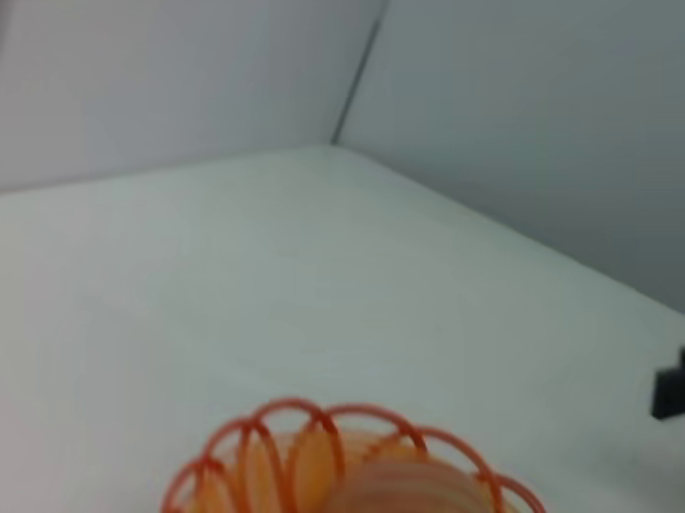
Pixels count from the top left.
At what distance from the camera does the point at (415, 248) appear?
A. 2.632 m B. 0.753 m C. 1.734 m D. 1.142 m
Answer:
B
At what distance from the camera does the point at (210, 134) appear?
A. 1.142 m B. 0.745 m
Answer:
B
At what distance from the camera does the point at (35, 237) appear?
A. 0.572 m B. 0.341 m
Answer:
A
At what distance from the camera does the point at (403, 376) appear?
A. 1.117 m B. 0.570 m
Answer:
B
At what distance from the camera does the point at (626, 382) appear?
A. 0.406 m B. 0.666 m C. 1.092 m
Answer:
B
